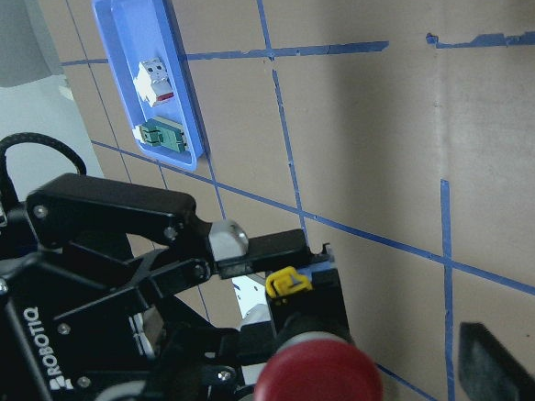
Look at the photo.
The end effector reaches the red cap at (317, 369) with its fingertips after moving 0cm left, 0cm down and 2cm back.
